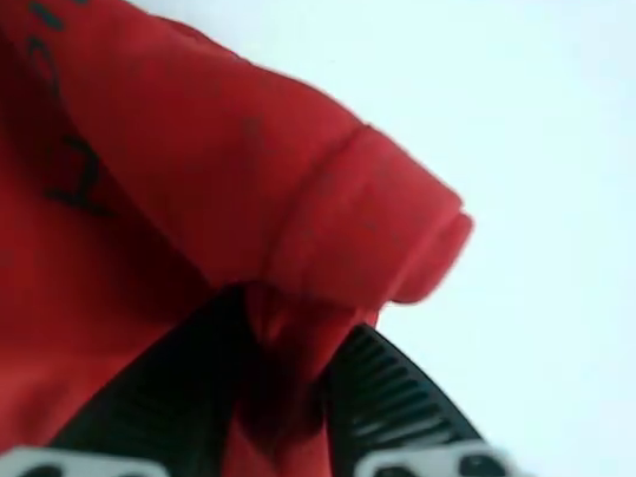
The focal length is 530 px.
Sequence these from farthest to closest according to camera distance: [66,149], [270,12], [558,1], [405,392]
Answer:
[558,1], [270,12], [66,149], [405,392]

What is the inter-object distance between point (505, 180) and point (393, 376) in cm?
12.2

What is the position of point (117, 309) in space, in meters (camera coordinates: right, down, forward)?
(-0.050, 0.018, 0.132)

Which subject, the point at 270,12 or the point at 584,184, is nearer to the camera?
the point at 270,12

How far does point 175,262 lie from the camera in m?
0.138

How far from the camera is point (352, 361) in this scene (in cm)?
10.6

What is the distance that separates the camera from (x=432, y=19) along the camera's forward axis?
0.182 m

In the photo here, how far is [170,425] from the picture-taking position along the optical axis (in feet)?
0.289

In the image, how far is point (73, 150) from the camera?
0.128 metres

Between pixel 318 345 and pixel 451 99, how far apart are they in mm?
116

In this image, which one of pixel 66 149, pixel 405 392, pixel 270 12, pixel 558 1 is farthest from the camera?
pixel 558 1

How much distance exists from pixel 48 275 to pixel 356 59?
11.3 cm

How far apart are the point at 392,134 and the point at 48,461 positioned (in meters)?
0.142

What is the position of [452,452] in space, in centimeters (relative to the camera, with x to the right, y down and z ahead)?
(2.0, 3.1, 8.1)

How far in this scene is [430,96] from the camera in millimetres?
185

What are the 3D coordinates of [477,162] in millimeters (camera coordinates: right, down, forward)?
(57, -27, 195)

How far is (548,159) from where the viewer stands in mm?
205

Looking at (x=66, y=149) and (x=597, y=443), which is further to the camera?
(x=597, y=443)

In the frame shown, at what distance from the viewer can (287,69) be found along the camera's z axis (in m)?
0.167

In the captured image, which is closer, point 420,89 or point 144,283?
point 144,283

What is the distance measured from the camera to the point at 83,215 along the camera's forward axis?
129 millimetres

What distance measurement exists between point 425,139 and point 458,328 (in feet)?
0.232

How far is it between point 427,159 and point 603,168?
77 mm
